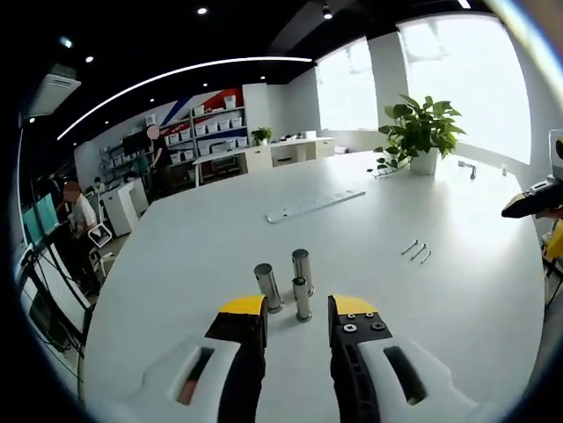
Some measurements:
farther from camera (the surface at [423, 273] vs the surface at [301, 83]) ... surface at [301, 83]
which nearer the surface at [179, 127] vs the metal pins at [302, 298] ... metal pins at [302, 298]
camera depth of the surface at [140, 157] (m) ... 2.5
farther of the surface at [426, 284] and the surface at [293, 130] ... surface at [293, 130]
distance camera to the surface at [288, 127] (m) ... 5.4
